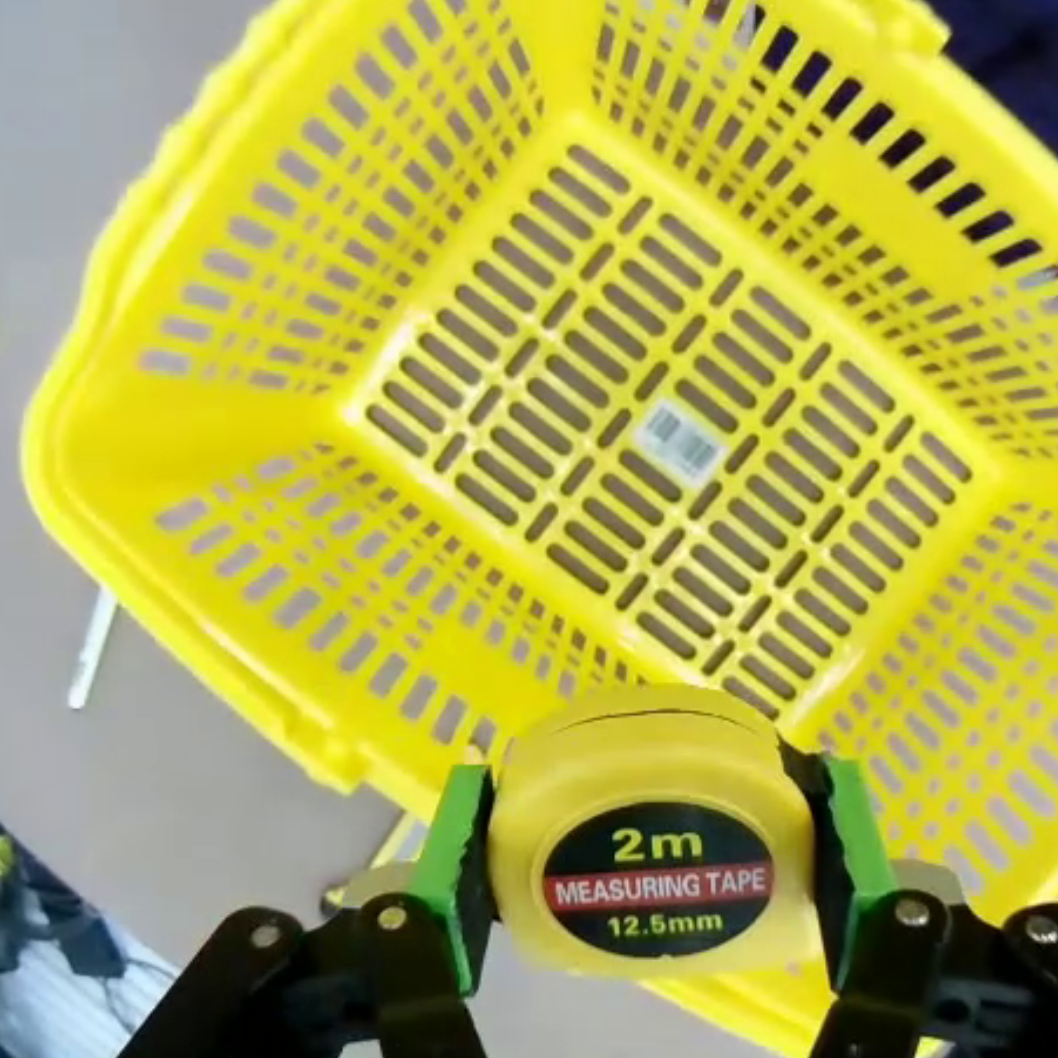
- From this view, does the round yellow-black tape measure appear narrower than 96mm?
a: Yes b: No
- a
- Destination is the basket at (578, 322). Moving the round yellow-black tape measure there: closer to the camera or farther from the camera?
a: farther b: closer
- a
